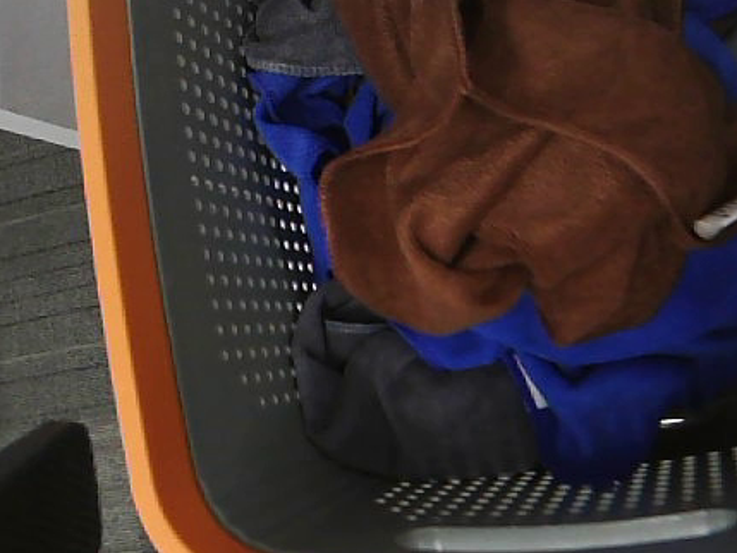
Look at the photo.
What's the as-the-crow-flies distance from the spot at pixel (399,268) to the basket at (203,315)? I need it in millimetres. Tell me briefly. Estimated: 81 mm.
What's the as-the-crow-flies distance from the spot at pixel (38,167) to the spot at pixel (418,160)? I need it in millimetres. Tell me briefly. Estimated: 1694 mm.
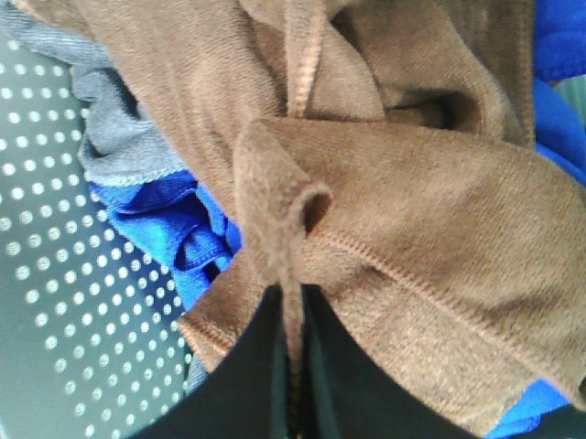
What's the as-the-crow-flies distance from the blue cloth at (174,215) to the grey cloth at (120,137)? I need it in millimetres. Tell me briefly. Estimated: 51 mm.
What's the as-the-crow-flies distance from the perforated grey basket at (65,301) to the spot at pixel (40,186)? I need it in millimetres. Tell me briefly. Estimated: 53 mm.
